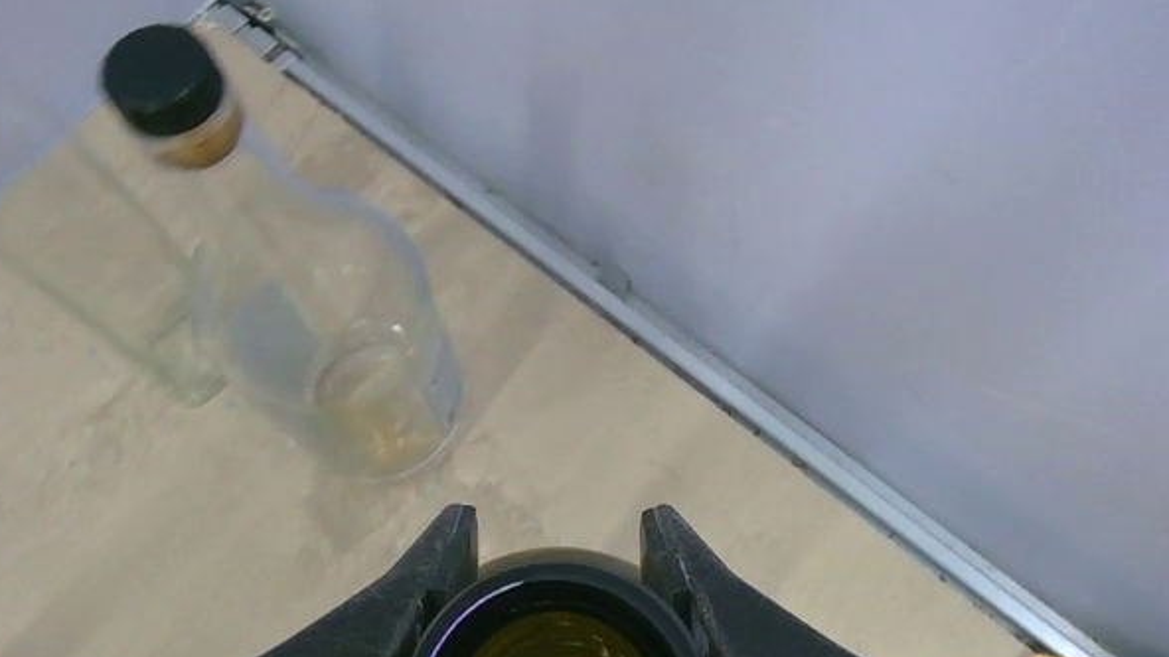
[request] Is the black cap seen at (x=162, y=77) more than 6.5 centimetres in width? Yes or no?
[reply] No.
